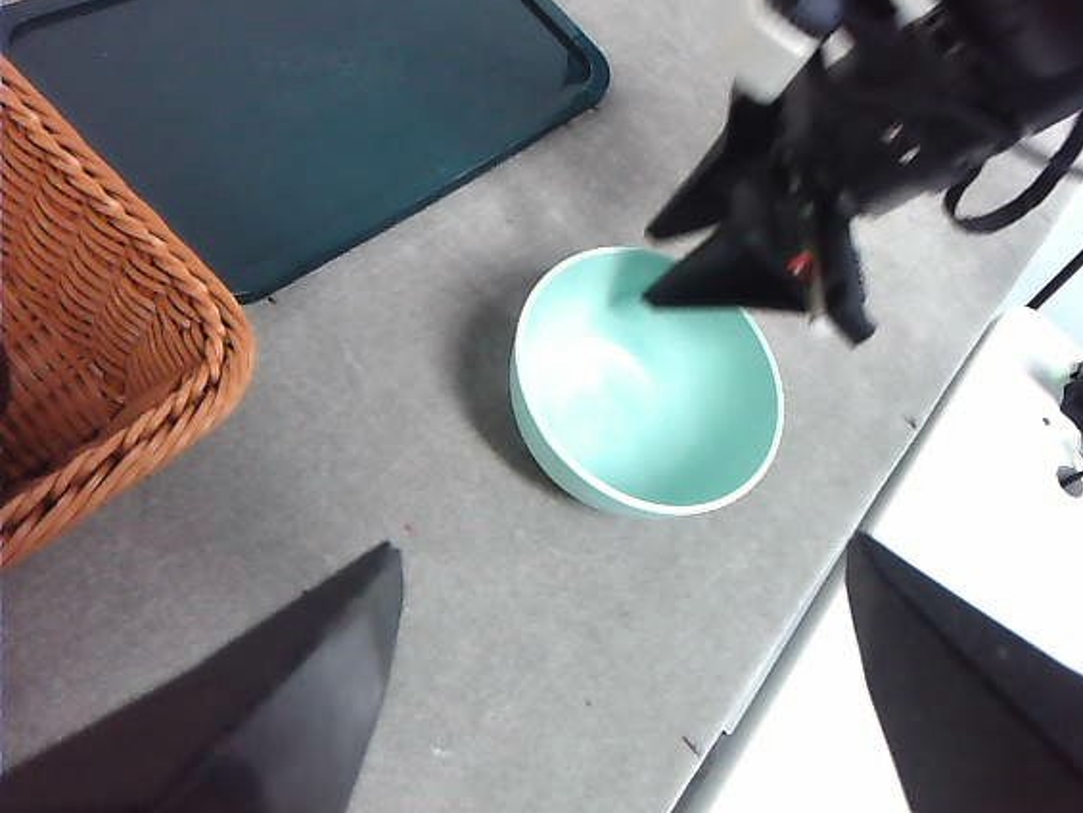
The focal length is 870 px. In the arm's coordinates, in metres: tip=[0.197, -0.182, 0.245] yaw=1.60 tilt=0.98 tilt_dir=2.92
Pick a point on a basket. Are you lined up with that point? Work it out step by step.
Basket: pixel (96, 334)
Where the gripper would land if lowered vertically: (406, 779)
Error right in the image ≈ -0.130 m
Error up in the image ≈ 0.133 m
Image right, in the arm's axes = (cos(yaw), sin(yaw)) = (cos(1.60), sin(1.60)) = (-0.029, 1.000)
Image up, in the arm's axes = (-sin(yaw), cos(yaw)) = (-1.000, -0.029)
Move = error right × image right + error up × image up = -0.130 × (-0.029, 1.000) + 0.133 × (-1.000, -0.029) = (-0.129, -0.134) m
Goal = tip + move = (0.197, -0.182) + (-0.129, -0.134) = (0.068, -0.316) m
Distance to move = √((-0.129)² + (-0.134)²) = 0.186 m
Lined up (within 0.02 m)? 0.186 ≥ 0.02, so no
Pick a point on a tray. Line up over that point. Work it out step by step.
Tray: pixel (290, 75)
Where the gripper would land if lowered vertically: (406, 779)
Error right in the image ≈ -0.095 m
Error up in the image ≈ 0.293 m
Image right, in the arm's axes = (cos(yaw), sin(yaw)) = (cos(1.60), sin(1.60)) = (-0.029, 1.000)
Image up, in the arm's axes = (-sin(yaw), cos(yaw)) = (-1.000, -0.029)
Move = error right × image right + error up × image up = -0.095 × (-0.029, 1.000) + 0.293 × (-1.000, -0.029) = (-0.290, -0.103) m
Goal = tip + move = (0.197, -0.182) + (-0.290, -0.103) = (-0.093, -0.285) m
Distance to move = √((-0.290)² + (-0.103)²) = 0.308 m
Lined up to begin with (within 0.02 m)? 0.308 ≥ 0.02, so no
